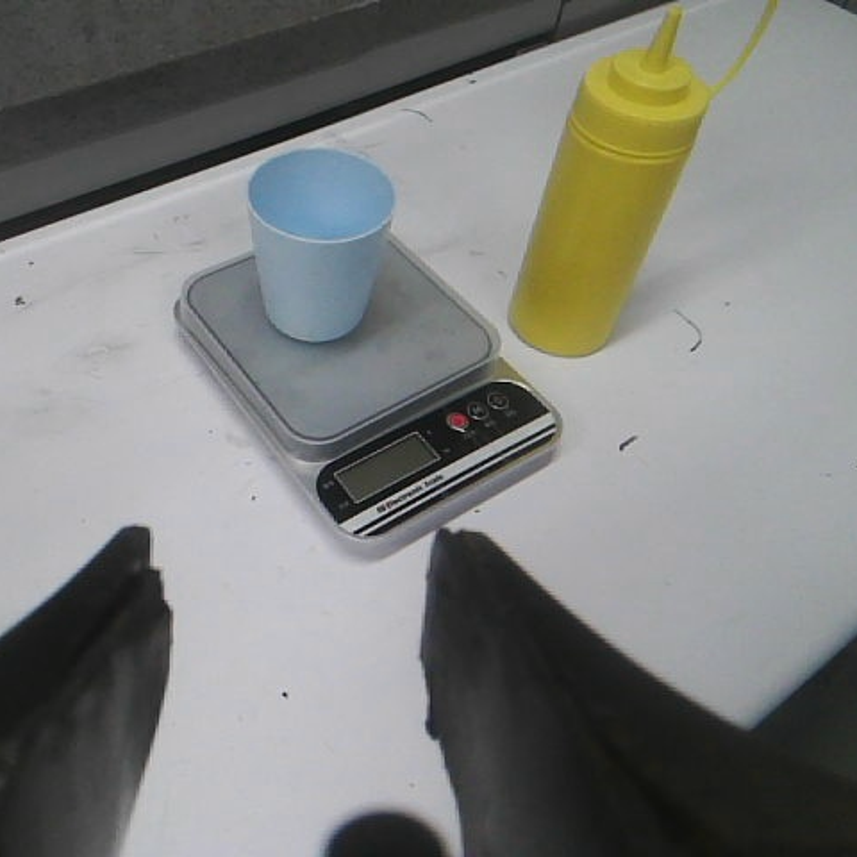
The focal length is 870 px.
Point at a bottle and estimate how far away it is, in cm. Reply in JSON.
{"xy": [640, 106], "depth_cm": 41.5}
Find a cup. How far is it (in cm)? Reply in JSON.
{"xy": [318, 200], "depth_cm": 46.4}
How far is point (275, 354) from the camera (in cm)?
47.4
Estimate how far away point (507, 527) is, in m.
0.45
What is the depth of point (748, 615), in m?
0.42
